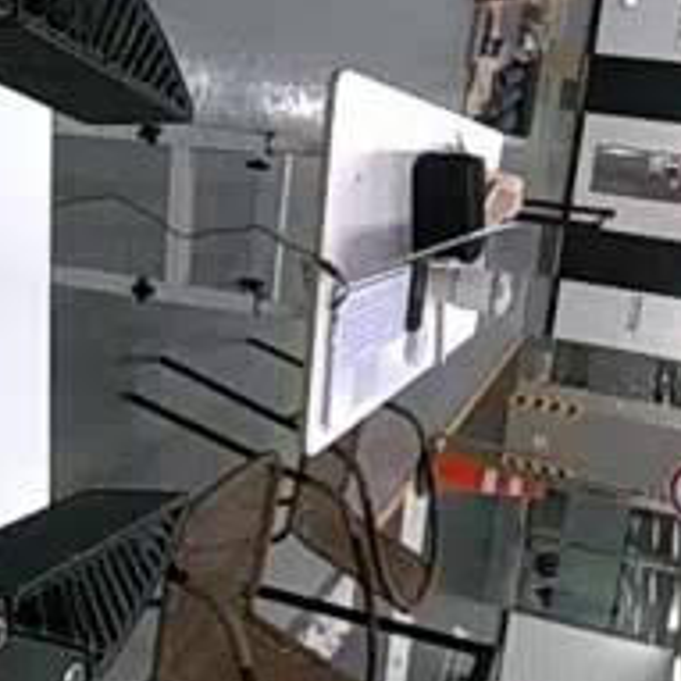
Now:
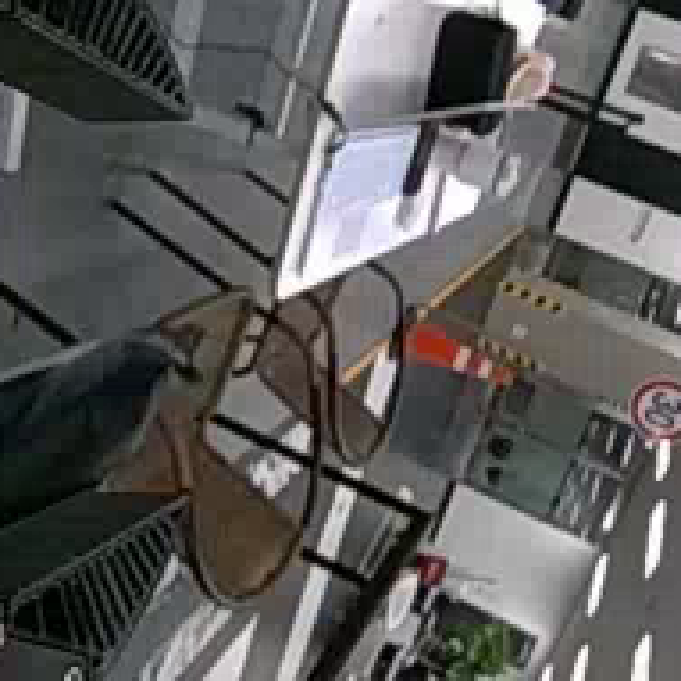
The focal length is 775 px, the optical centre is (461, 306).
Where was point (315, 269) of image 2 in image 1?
[338, 418]
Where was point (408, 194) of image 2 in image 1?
[411, 330]
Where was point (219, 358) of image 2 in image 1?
[255, 528]
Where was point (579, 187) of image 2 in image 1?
[567, 288]
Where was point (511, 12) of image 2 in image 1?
[473, 143]
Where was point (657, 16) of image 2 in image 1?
[604, 116]
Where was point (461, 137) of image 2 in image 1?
[451, 266]
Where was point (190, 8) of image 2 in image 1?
[181, 206]
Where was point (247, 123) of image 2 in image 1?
[250, 293]
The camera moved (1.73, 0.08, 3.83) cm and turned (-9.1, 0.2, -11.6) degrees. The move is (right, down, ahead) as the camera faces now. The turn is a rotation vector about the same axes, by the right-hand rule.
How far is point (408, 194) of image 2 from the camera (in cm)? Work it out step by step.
Same point in image 1: (411, 330)
Lens distortion: small
Without the rotation = (411, 330) rotated by (9.1, -0.2, 11.6) degrees = (417, 196)
Parallax in x = 417 − 408 = 9 px, too small to triangulate
Depth ≈ 156.7 cm
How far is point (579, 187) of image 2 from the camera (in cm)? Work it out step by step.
Same point in image 1: (567, 288)
Lens distortion: small
Without the rotation = (567, 288) rotated by (9.1, -0.2, 11.6) degrees = (580, 186)
Parallax in x = 580 − 579 = 1 px, too small to triangulate
Depth ≈ 875.5 cm
